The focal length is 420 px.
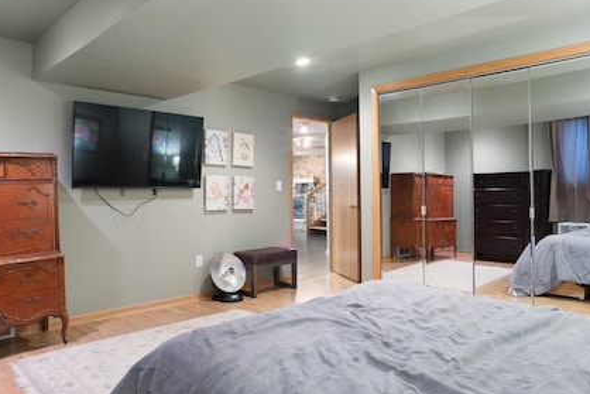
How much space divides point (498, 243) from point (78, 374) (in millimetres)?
3525

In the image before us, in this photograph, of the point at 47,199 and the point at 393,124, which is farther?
the point at 393,124

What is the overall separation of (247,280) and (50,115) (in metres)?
2.65

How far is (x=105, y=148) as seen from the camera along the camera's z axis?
3.90 metres

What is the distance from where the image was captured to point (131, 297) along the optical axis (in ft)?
13.9

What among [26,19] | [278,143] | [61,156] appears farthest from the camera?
[278,143]

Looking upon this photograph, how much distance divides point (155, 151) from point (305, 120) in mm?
2390

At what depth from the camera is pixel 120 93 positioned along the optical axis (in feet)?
13.6

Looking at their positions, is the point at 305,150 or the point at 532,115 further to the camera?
the point at 305,150

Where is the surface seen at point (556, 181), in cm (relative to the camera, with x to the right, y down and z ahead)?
(219, -13, 349)

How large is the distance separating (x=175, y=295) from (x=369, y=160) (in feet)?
8.27

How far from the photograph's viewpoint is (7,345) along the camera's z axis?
3.39m

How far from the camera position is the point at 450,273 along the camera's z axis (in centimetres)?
414

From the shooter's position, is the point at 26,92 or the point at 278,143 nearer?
the point at 26,92

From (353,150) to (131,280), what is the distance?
10.1 feet

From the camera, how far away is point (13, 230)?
3215 millimetres

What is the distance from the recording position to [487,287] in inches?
153

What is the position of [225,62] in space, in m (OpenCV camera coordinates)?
(-0.52, -0.99, 3.12)

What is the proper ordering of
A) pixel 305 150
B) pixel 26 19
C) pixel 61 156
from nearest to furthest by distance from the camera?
1. pixel 26 19
2. pixel 61 156
3. pixel 305 150

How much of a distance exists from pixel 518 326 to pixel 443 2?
160 centimetres

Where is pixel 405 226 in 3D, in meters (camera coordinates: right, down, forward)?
(1.16, 0.31, 4.40)

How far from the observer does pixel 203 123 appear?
4.75m

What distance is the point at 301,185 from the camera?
1368cm
